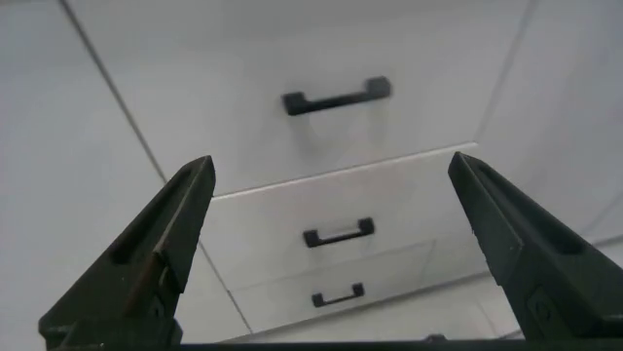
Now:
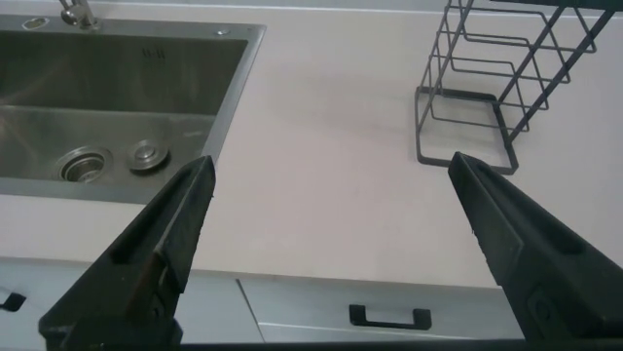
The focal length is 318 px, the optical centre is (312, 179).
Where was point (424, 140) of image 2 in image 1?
out of view
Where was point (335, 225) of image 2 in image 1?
out of view
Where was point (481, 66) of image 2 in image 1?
out of view
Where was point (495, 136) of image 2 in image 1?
out of view
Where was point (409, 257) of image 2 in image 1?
out of view
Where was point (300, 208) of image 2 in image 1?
out of view
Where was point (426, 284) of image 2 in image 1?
out of view
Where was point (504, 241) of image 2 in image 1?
on the gripper
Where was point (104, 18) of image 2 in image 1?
out of view
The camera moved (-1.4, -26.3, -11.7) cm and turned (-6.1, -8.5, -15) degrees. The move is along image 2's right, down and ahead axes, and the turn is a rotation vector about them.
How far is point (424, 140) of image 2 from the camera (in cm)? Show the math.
Match in image 1: out of view, so can't triangulate
Depth ~ 41.6 cm
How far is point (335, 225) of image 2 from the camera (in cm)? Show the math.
Match in image 1: out of view, so can't triangulate
Depth ~ 32.7 cm
